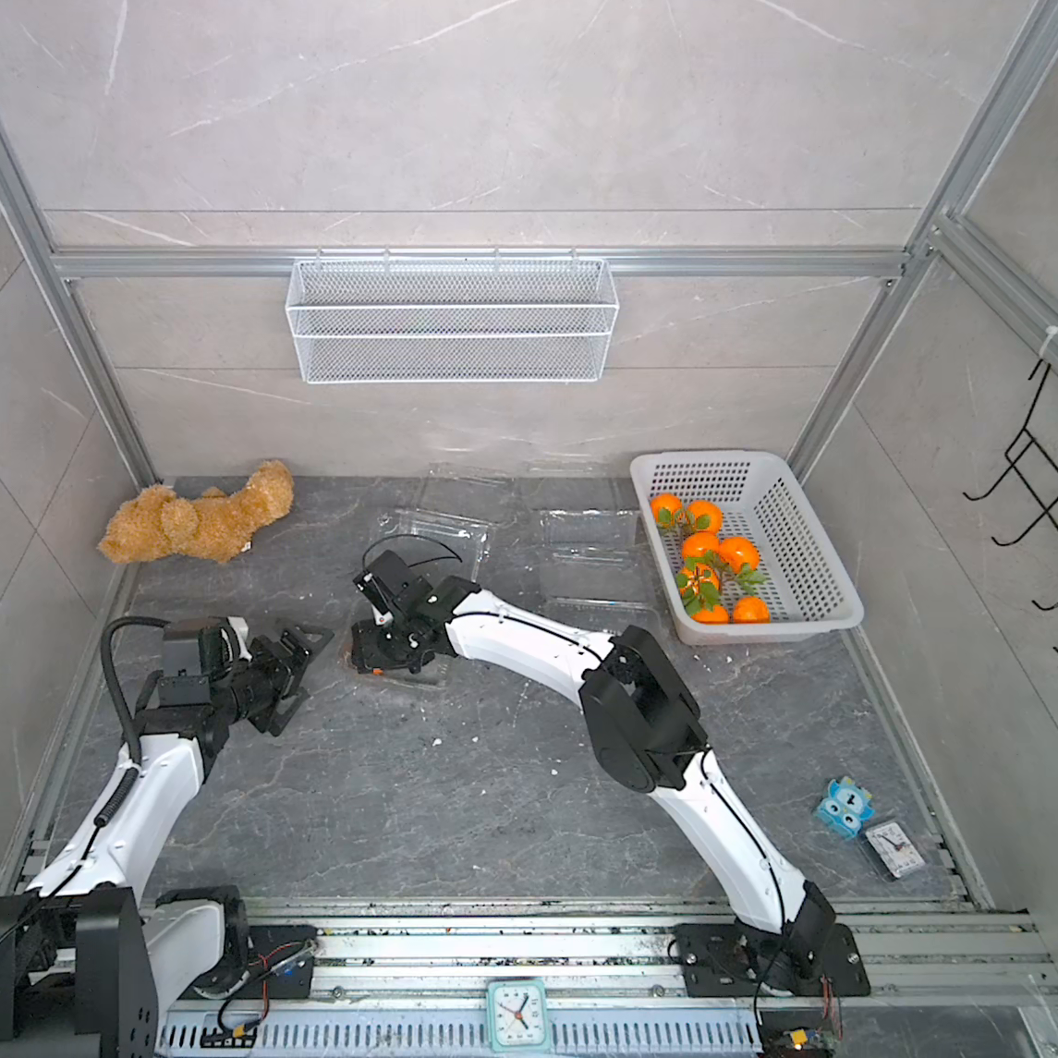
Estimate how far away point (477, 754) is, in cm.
90.7
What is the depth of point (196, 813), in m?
0.86
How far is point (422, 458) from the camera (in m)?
1.23
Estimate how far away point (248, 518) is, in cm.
103.0
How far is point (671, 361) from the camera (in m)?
1.08
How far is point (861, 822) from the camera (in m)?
0.84
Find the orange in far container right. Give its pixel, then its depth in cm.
(747, 609), 98.4 cm
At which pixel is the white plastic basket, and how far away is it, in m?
(739, 550), 1.048 m
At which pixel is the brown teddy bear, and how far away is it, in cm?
(161, 520), 98.8 cm
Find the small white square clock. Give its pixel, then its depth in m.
(882, 836), 0.819 m
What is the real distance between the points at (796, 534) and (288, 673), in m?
0.81
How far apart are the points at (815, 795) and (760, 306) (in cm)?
69.4
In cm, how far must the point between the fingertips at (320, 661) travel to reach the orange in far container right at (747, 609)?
61.7
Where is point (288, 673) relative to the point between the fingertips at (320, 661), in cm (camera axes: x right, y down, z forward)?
-1.5, -0.7, -11.1
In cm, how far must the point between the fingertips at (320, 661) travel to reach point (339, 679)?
12.4
